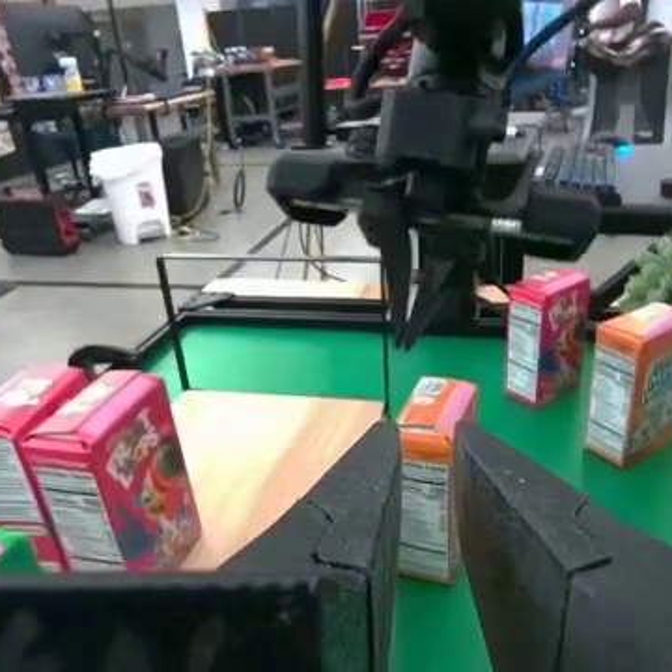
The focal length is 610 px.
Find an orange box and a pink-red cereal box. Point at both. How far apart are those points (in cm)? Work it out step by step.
Orange box: pixel (641, 351), depth ≈ 46.2 cm
Pink-red cereal box: pixel (101, 450), depth ≈ 30.7 cm
Difference across the image ≈ 34.7 cm
Depth difference = 46.2 - 30.7 = 15.5 cm
Distance = sqrt(difference across the image^2 + depth difference^2) = sqrt(34.7^2 + 15.5^2) = 38.0 cm
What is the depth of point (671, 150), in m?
1.43
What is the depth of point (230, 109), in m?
5.56
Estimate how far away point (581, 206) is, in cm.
32.5
